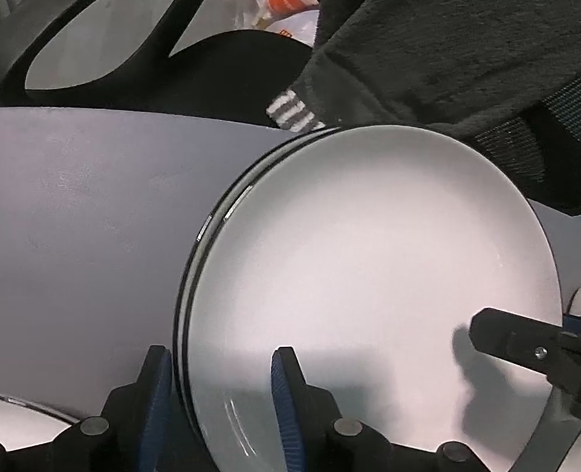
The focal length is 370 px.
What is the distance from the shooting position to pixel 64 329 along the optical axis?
0.413 feet

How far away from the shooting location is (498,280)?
16.1 cm

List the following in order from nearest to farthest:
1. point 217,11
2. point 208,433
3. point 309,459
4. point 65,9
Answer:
point 309,459 → point 208,433 → point 65,9 → point 217,11

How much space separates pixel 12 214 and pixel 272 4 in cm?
86.8

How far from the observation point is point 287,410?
8.8 centimetres

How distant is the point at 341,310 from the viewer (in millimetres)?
143

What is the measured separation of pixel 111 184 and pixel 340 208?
0.094 m

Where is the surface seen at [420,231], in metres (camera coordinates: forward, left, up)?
(0.154, -0.057, 0.002)

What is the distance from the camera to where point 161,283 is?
144mm

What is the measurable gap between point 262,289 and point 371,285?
0.154ft

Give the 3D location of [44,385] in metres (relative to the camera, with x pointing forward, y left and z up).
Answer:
(0.119, 0.099, -0.062)

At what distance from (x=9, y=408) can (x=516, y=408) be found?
0.218 metres

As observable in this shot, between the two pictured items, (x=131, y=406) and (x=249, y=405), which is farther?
(x=249, y=405)

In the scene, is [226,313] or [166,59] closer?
[226,313]

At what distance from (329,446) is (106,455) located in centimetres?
4.9

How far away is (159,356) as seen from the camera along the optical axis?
10.3 centimetres

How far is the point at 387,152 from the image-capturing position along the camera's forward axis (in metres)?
0.139

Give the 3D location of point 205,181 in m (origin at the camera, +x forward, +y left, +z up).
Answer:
(0.157, 0.036, 0.024)

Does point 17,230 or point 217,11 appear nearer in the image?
point 17,230

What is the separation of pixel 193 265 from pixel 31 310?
3.04 inches

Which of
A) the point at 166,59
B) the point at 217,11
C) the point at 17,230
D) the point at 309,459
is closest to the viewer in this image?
the point at 309,459

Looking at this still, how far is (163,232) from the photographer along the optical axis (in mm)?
147

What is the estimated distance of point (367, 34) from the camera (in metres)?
0.358
